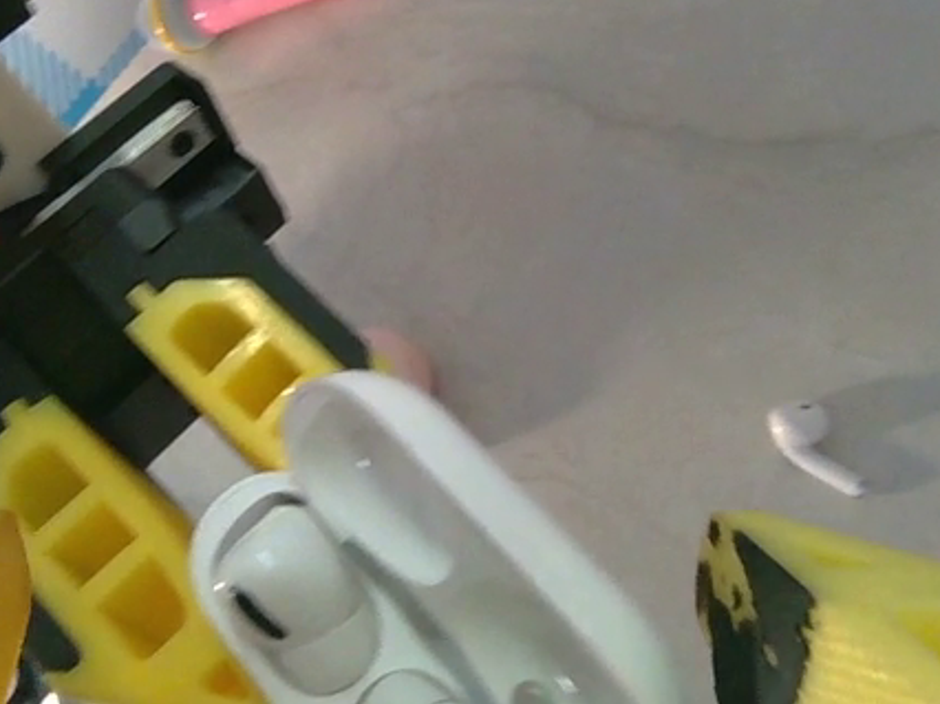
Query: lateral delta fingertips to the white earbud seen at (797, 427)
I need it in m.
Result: right 0.134
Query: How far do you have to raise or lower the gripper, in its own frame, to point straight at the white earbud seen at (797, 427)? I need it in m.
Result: down 0.097
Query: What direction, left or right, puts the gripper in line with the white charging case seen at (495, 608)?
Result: right
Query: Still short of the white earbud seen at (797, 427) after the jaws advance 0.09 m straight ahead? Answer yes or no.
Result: Yes.
